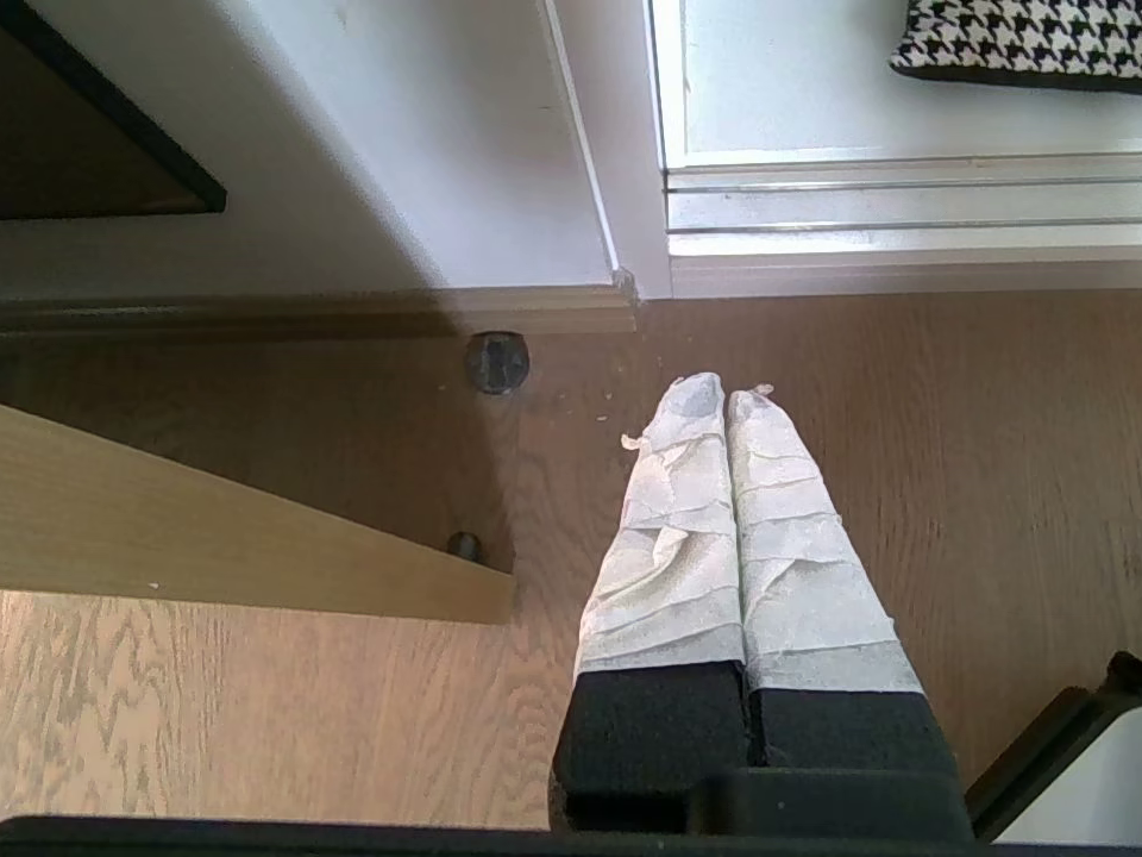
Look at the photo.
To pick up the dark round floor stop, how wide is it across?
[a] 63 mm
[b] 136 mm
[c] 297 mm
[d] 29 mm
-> [a]
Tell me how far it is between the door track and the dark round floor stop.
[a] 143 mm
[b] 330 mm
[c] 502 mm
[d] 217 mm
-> [c]
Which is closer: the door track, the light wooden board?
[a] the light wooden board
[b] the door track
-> [a]
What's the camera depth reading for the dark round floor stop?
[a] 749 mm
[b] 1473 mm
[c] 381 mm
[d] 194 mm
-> [a]
